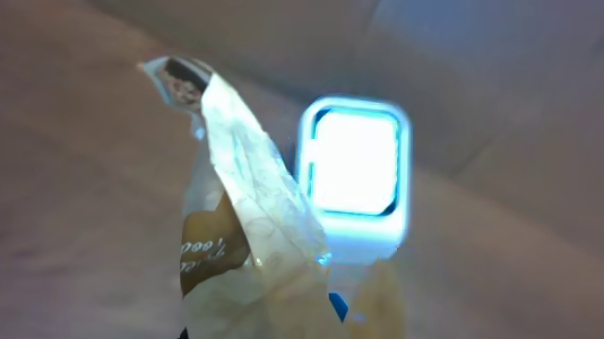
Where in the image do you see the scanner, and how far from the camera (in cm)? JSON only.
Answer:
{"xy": [354, 162], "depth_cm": 28.3}

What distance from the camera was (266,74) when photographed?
1.334 feet

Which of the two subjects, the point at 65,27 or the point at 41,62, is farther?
the point at 65,27

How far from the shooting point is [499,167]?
14.45 inches

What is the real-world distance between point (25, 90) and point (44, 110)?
1.32 inches

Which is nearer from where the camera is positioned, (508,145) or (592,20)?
(592,20)

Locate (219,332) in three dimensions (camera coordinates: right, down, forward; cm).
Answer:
(-1.6, 3.1, 6.8)

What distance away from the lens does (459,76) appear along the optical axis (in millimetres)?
308

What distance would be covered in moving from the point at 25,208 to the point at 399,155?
317mm

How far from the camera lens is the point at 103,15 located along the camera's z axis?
0.421 metres

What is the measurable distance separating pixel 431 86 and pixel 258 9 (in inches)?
6.85

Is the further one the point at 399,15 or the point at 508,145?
the point at 508,145

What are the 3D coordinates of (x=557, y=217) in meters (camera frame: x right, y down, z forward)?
(0.258, 0.049, 0.379)

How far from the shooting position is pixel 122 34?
0.411 meters

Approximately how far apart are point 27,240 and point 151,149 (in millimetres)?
126

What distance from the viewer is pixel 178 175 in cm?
33.8

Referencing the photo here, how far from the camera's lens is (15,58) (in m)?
0.373

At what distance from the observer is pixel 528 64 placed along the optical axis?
27.6cm
